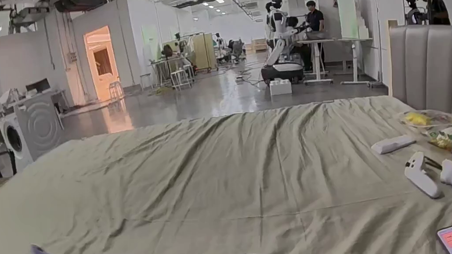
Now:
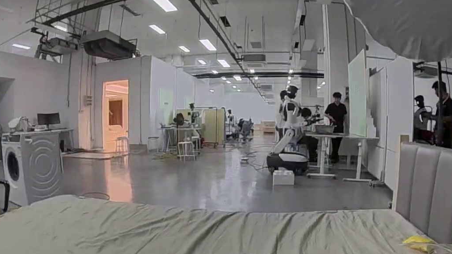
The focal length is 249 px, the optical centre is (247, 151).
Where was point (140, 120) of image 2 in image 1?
[128, 62]
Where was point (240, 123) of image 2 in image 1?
[230, 44]
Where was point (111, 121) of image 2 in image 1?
[100, 71]
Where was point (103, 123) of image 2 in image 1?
[93, 74]
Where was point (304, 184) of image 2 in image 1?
[301, 91]
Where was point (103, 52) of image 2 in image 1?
[76, 6]
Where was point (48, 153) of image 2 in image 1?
[44, 114]
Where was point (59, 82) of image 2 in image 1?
[39, 49]
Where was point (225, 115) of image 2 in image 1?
[213, 39]
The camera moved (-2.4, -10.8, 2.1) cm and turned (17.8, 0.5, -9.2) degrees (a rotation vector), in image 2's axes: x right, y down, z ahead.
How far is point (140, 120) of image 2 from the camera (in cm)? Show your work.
Same point in image 1: (128, 62)
Lens distortion: too large to triangulate
Depth by eye ≈ 696.9 cm
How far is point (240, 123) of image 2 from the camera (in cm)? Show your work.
Same point in image 1: (230, 44)
Lens distortion: too large to triangulate
Depth by eye ≈ 737.9 cm
